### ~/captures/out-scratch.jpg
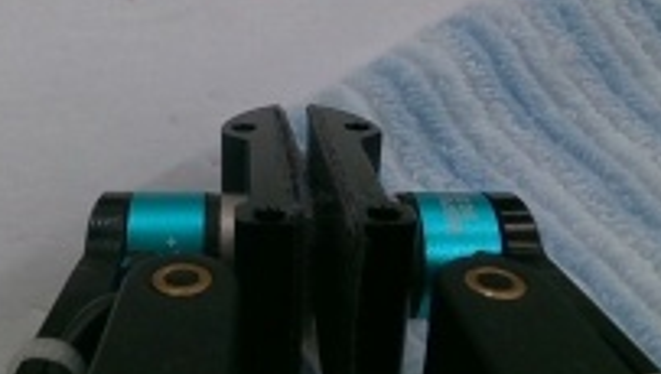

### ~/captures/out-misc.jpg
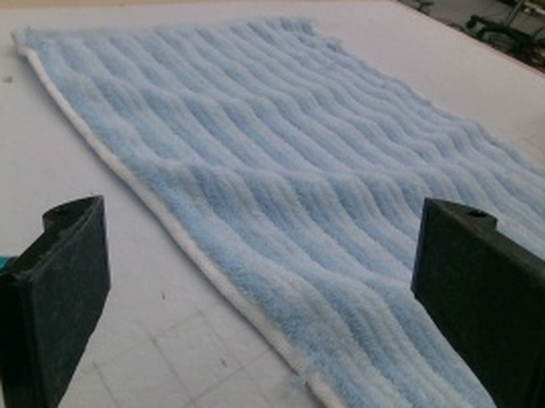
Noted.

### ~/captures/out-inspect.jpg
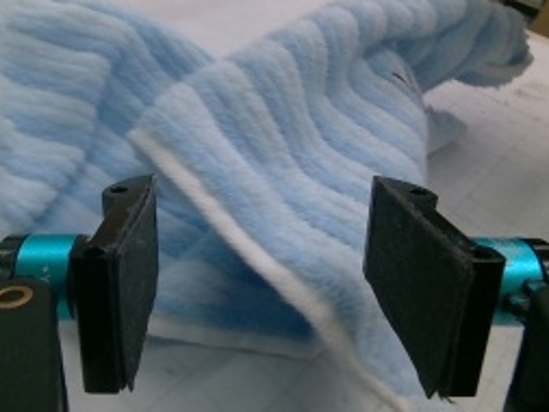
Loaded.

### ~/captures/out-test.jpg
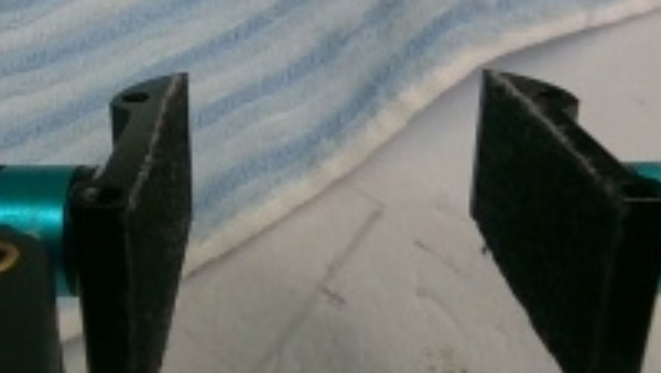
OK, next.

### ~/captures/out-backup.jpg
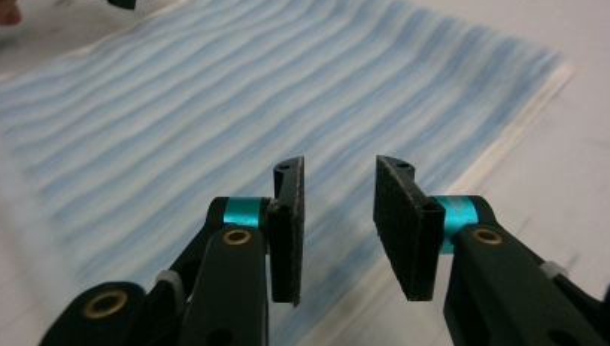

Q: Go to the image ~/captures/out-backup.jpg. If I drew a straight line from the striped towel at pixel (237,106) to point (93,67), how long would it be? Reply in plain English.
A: About 4.9 inches apart.
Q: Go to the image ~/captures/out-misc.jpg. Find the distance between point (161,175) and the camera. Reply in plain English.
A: Roughly 7.9 inches from the viewpoint.
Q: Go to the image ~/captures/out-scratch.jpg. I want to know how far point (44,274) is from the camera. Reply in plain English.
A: The camera is 4.0 inches from point (44,274).
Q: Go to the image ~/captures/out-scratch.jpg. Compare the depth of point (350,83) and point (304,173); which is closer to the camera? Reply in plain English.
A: Point (304,173).
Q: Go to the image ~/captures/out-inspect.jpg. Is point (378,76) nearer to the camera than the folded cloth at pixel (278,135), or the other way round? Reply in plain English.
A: the folded cloth at pixel (278,135)
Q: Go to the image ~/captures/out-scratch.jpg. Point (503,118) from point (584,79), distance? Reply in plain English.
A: Approximately 0.9 inches.
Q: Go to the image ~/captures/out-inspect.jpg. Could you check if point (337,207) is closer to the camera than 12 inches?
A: Yes
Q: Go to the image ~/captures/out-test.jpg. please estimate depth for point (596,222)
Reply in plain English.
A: Point (596,222) sits about 3.1 inches away.
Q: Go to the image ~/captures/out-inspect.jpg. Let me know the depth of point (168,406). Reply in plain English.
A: Close to 5.4 inches.
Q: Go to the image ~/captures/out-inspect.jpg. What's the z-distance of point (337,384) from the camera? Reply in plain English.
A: 6.2 inches from the camera.
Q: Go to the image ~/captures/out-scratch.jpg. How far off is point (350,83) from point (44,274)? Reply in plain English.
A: Just about 2.3 inches.
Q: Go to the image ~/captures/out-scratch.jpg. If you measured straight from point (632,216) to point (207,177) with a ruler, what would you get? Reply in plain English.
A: ~2.6 inches
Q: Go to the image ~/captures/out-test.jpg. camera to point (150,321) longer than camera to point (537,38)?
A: No
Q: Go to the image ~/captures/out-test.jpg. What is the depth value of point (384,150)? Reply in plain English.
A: Maybe 6.7 inches.
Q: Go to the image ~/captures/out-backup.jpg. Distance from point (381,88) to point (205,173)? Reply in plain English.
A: About 4.3 inches apart.
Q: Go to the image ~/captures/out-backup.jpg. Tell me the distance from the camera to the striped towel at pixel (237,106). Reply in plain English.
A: 7.6 inches from the camera.
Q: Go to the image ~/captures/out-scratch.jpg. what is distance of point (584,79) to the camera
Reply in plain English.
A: Its depth is about 5.1 inches.
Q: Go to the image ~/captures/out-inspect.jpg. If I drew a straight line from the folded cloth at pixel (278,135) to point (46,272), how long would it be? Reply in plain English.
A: About 4.2 inches, straight-line.
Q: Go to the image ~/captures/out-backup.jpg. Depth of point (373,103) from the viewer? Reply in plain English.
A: 7.2 inches.
